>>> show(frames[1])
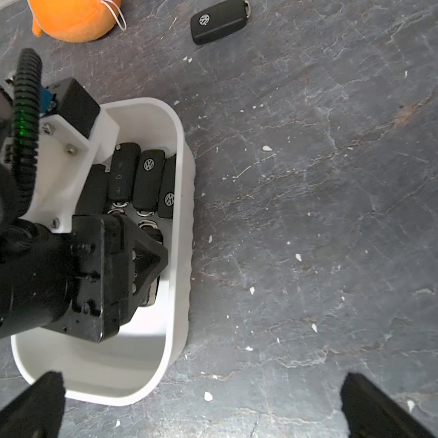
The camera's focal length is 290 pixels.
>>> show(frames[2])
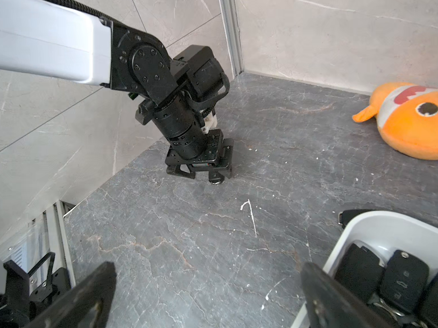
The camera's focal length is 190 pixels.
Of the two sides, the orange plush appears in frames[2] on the right.
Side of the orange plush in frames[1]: left.
